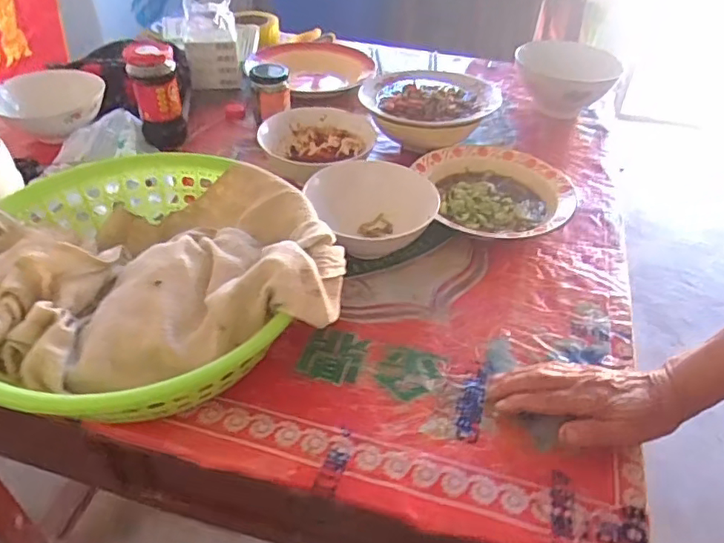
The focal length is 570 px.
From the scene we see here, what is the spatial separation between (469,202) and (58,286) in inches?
18.47

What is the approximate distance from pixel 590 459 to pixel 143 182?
1.739ft

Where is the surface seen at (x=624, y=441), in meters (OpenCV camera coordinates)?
(0.216, 0.139, 0.469)

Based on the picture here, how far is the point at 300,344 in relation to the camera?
1.845 ft

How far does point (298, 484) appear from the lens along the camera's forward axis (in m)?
0.461

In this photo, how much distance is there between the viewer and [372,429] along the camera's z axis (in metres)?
0.495

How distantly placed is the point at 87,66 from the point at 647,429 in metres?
0.911

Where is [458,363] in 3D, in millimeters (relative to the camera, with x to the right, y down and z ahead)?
(93, 89, 552)

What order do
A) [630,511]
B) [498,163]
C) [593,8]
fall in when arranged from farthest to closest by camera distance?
[593,8], [498,163], [630,511]

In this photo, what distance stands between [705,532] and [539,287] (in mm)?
1096

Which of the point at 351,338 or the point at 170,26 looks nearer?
the point at 351,338

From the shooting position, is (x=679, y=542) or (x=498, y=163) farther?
(x=679, y=542)

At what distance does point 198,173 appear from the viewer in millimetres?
628

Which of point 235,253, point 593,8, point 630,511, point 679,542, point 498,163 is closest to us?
point 630,511

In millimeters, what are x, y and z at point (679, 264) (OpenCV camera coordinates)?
(1120, -25, 2011)

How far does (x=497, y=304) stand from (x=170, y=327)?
33.8cm

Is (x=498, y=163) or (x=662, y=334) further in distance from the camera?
(x=662, y=334)

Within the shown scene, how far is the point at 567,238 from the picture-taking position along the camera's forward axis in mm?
705

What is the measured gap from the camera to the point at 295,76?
105.8 centimetres

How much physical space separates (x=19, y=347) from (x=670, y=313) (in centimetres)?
186.3

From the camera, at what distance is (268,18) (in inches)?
46.70

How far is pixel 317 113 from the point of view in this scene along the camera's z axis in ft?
2.660

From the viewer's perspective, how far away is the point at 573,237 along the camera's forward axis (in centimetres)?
70.9
